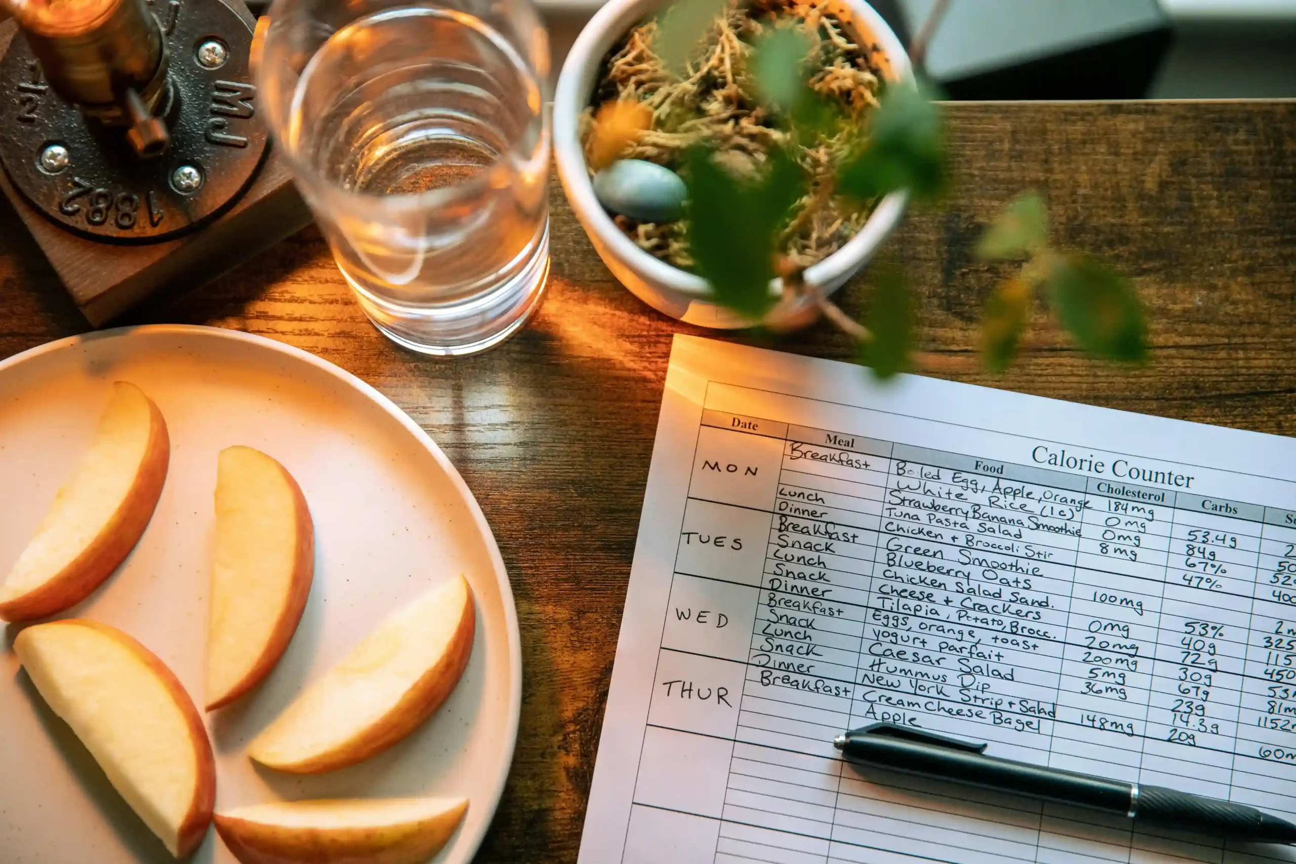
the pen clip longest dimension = 4.0 centimetres
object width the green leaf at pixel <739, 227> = 2.1 centimetres
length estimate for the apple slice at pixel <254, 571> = 7.1 centimetres
